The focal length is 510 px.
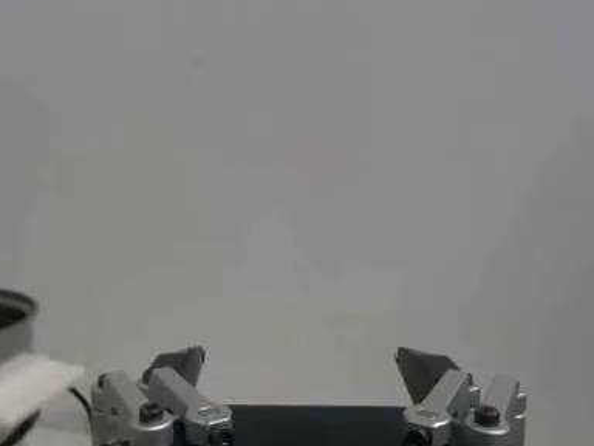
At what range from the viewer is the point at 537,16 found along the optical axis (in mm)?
511

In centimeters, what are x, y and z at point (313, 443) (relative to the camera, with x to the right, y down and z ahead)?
(0.5, 6.5, 14.7)

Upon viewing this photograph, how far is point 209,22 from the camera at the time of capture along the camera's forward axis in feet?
1.94

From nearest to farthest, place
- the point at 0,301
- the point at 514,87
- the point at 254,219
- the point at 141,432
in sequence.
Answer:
the point at 141,432 → the point at 0,301 → the point at 514,87 → the point at 254,219

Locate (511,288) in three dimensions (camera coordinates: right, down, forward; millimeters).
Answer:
(219, 68, 524)

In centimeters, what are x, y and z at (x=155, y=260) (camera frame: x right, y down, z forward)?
(-17.2, 4.6, 60.7)

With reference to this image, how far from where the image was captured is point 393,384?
0.55 m

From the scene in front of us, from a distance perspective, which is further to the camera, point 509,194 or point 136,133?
point 136,133

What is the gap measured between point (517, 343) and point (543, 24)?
0.32m

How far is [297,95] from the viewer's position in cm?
56.5

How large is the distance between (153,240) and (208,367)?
165 millimetres

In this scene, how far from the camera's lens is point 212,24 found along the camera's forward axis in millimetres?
590

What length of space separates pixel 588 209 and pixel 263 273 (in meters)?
0.34

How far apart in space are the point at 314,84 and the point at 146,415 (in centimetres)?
47.1

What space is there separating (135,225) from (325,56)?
0.30 meters

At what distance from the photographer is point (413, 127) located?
53.9 cm

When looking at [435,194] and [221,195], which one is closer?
[435,194]

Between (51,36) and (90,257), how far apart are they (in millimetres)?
284

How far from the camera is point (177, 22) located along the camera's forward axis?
0.60 m

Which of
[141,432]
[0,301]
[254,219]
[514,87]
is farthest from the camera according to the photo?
[254,219]

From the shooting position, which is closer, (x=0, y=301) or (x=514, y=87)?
(x=0, y=301)

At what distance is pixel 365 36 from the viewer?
0.55m

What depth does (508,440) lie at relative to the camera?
14.9 cm
